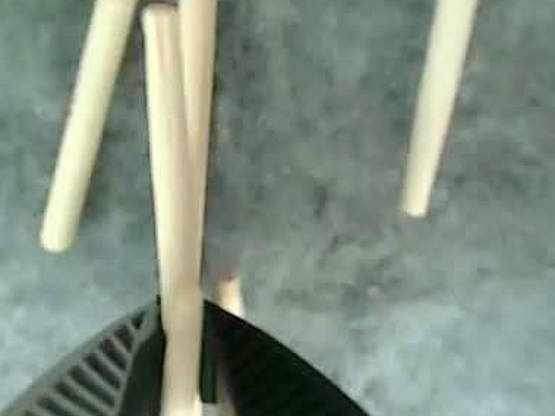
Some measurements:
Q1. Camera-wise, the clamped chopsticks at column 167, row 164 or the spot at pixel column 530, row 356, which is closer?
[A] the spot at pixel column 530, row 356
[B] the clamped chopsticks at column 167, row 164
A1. B

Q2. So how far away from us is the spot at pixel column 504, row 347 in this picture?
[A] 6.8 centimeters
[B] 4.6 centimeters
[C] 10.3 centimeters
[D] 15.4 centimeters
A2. D

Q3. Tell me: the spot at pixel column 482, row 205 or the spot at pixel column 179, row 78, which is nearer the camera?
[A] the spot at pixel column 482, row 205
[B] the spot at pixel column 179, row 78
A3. B

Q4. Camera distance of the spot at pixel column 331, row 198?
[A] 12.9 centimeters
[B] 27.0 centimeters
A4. A

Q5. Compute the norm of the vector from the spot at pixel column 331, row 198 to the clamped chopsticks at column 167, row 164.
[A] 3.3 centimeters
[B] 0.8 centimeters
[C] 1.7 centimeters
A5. A

